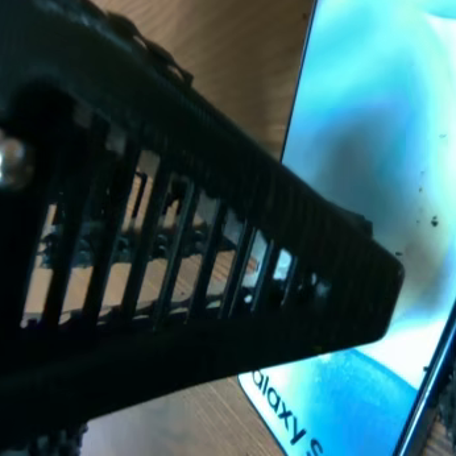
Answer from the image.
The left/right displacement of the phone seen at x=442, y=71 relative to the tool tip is 37 millimetres right.
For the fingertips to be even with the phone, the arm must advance 29 millimetres.
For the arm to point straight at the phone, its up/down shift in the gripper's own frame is 61 millimetres up.
